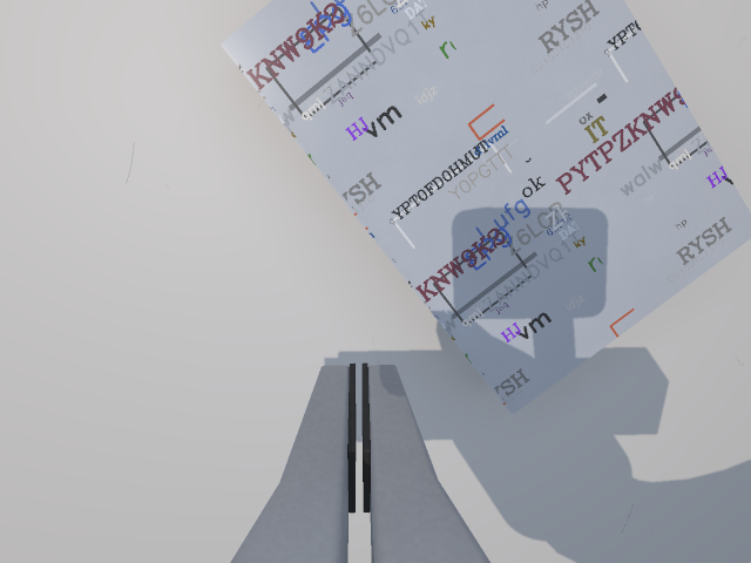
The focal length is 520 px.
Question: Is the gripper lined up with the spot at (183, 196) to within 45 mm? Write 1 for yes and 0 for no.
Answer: 0

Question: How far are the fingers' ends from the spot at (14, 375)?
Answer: 204 mm

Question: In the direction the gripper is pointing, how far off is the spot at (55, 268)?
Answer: 128 mm

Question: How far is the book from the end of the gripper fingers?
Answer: 131 mm

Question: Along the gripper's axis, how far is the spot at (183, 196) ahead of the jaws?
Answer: 137 mm

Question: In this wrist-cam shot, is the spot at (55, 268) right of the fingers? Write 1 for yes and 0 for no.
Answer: 0

